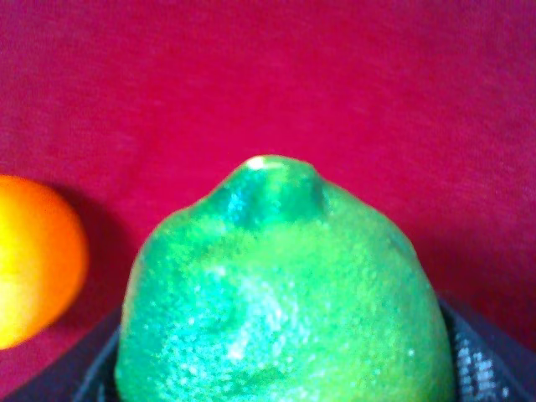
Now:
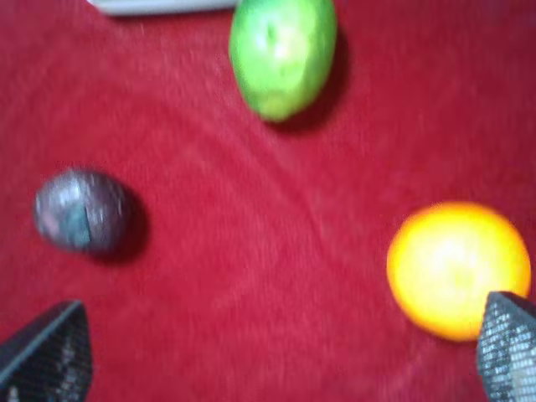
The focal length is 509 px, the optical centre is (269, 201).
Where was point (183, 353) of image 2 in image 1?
out of view
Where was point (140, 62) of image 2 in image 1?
out of view
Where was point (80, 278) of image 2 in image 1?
out of view
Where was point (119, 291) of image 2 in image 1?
out of view
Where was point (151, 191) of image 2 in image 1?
out of view
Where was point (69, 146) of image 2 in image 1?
out of view
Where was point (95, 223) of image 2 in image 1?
out of view
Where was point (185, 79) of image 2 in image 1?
out of view
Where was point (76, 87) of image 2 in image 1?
out of view
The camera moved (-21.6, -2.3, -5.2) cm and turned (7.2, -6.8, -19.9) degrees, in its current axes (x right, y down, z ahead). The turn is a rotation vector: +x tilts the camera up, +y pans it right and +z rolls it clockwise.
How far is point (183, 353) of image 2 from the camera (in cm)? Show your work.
In image 1: out of view, so can't triangulate
Estimated depth: about 35.6 cm
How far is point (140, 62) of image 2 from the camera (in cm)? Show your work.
In image 1: out of view, so can't triangulate
Estimated depth: about 35.3 cm
